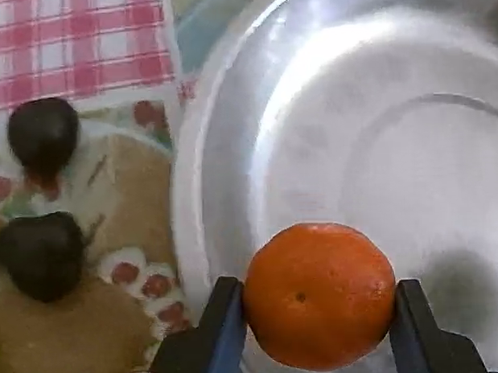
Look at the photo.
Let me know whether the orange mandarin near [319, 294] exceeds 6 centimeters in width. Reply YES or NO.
NO

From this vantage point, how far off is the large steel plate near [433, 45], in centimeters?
22.0 centimeters

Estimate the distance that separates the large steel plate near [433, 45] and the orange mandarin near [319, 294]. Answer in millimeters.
153 millimeters

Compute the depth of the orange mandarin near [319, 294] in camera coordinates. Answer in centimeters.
10.3 centimeters

